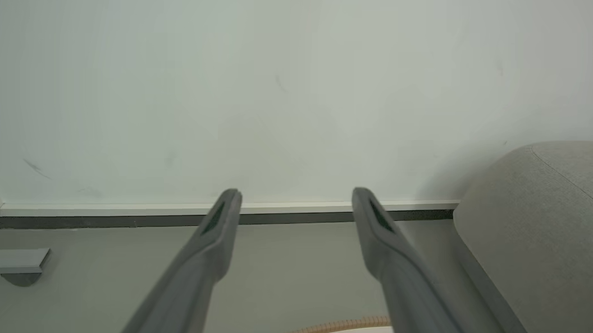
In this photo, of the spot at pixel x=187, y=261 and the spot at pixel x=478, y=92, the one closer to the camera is the spot at pixel x=187, y=261.
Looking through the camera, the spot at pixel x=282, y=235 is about 26.7 inches away.
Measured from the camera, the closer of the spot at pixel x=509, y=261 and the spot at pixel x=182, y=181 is the spot at pixel x=509, y=261.
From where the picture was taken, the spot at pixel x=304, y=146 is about 22.8 inches away.
